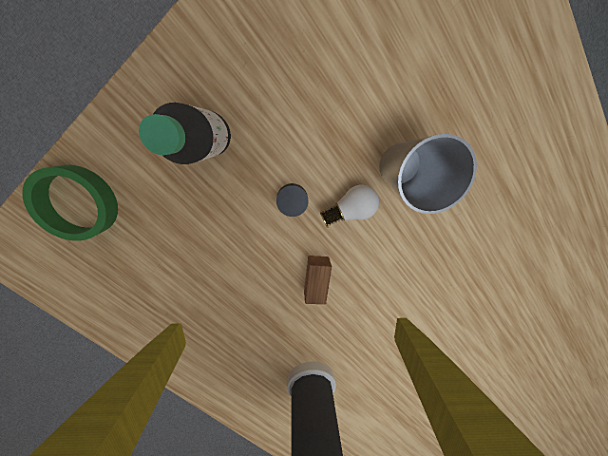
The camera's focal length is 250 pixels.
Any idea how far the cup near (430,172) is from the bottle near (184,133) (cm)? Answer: around 28.0 cm
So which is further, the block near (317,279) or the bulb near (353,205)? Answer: the block
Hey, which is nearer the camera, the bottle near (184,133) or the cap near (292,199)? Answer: the bottle
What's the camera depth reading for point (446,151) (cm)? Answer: around 27.7 cm
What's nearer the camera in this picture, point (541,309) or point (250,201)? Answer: point (250,201)
